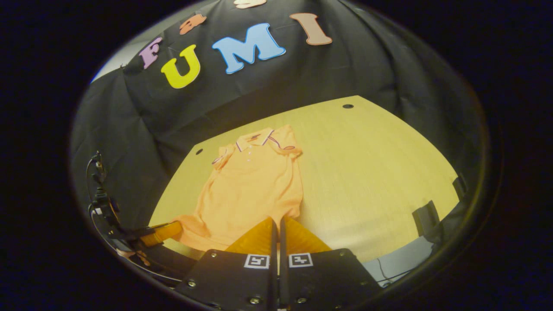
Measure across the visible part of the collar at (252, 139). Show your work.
Real size ≈ 15.4 cm
Opposite edges: (236, 145), (270, 134)
Apparent size = √((270 - 236)² + (145 - 134)²) = 36 px
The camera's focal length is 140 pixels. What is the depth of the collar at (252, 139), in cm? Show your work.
Depth = focal length · real size / apparent size = 140 · 15.4 / 36 = 59.9 cm
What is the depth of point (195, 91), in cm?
63.8
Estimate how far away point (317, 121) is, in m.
0.532
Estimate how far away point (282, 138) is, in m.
0.489
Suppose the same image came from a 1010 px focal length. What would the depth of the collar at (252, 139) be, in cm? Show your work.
Depth = focal length · real size / apparent size = 1010 · 15.4 / 36 = 432.1 cm
